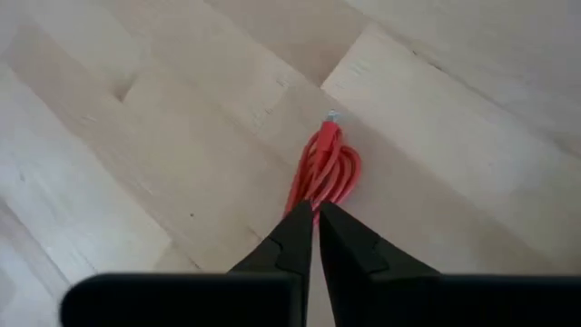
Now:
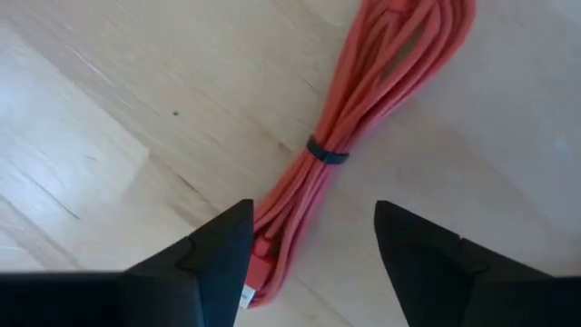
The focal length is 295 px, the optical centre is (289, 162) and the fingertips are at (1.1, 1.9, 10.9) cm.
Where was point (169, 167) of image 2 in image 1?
[184, 252]
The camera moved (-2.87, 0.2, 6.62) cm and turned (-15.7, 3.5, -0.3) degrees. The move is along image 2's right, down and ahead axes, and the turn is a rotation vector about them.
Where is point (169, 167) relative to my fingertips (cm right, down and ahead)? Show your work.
Match in image 1: (184, 252)
Lens distortion: small
With the camera's turn undone = (184, 252) rotated by (15.7, -3.5, 0.3) degrees = (168, 169)
Parallax in y = 169 - 167 = 2 px, too small to triangulate
Depth ≈ 14.1 cm
Right of the camera = (x - centre x) × depth / focal length = (169 - 289) × 14.1 / 295 = -5.7 cm
Down from the camera = (y - centre y) × depth / focal length = (167 - 162) × 14.1 / 295 = 0.2 cm
From the fingertips = (right, down, depth) - fingertips = (-5.7, 0.2, 14.1) - (1.1, 1.9, 10.9) = (-6.8, -1.7, 3.2) cm
Between the fingers? no
